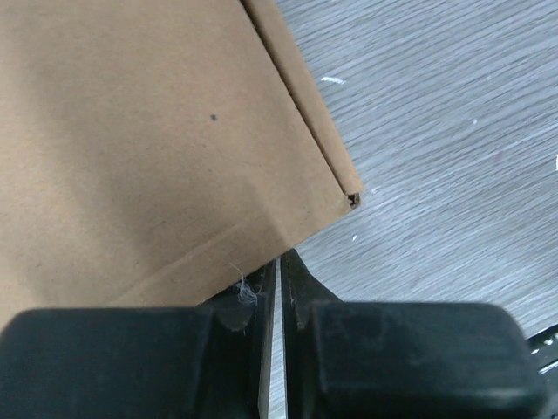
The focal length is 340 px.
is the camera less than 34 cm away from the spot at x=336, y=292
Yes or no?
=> yes
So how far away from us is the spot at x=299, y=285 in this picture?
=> 9.7 cm
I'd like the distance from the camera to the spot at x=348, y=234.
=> 15.9 cm
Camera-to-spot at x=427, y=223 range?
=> 16.5 cm
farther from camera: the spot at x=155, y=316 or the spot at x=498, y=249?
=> the spot at x=498, y=249
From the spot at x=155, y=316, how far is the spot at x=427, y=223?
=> 15.5 cm
